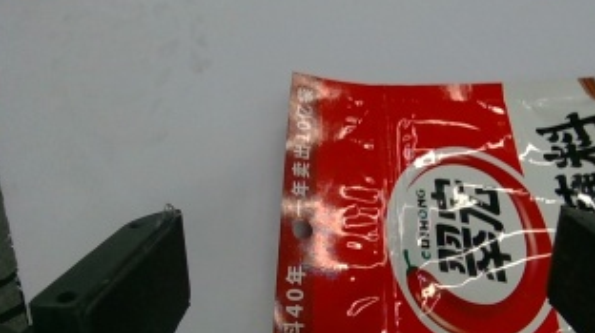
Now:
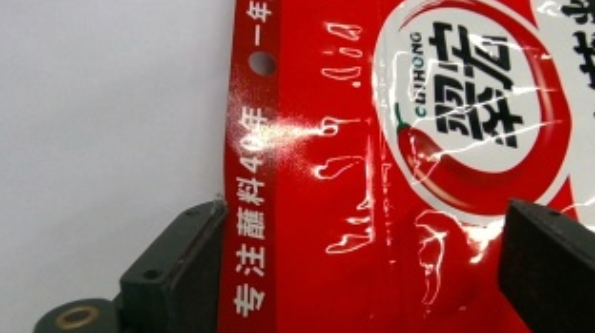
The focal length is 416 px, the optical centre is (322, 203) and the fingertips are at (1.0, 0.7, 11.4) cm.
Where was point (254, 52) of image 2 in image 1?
[296, 218]
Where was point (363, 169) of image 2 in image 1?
[379, 306]
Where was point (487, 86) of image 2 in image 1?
[480, 230]
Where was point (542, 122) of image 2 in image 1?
[527, 257]
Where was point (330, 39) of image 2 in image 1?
[353, 201]
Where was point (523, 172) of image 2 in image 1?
[512, 303]
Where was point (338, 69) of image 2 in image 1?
[359, 224]
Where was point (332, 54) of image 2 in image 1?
[354, 213]
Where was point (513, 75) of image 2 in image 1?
[503, 218]
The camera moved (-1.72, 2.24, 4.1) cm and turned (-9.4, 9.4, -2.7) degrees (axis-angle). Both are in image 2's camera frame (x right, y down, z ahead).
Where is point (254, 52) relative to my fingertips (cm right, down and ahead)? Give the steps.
In image 1: (296, 218)
Lens distortion: small
Without the rotation = (296, 218) rotated by (9.4, -9.4, 2.7) degrees = (226, 146)
Parallax in y = 146 - 52 = 94 px
Pixels from centre = 146 - 203 = -57 px
Depth = (focal length × move down - pixels from centre × move ahead) / parallax = (416 × 2.24 - (-57) × 4.1) / 94 = (931.84 - (-233.7)) / 94 = 1165.54 / 94 = 12.4 cm
Right of the camera = (x - centre x) × depth / focal length = (254 - 322) × 12.4 / 416 = -2.0 cm
Down from the camera = (y - centre y) × depth / focal length = (52 - 203) × 12.4 / 416 = -4.5 cm
From the fingertips = (right, down, depth) - fingertips = (-2.0, -4.5, 12.4) - (1.0, 0.7, 11.4) = (-3.0, -5.2, 1.0) cm
Between the fingers? no
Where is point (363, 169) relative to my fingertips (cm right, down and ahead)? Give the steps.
In image 1: (379, 306)
Lens distortion: small
Without the rotation = (379, 306) rotated by (9.4, -9.4, 2.7) degrees = (307, 236)
Parallax in y = 236 - 169 = 67 px
Pixels from centre = 236 - 203 = 33 px
Depth = (focal length × move down - pixels from centre × move ahead) / parallax = (416 × 2.24 - 33 × 4.1) / 67 = (931.84 - 135.3) / 67 = 796.54 / 67 = 11.9 cm
Right of the camera = (x - centre x) × depth / focal length = (363 - 322) × 11.9 / 416 = 1.2 cm
Down from the camera = (y - centre y) × depth / focal length = (169 - 203) × 11.9 / 416 = -1.0 cm
From the fingertips = (right, down, depth) - fingertips = (1.2, -1.0, 11.9) - (1.0, 0.7, 11.4) = (0.2, -1.7, 0.5) cm
Between the fingers? maybe
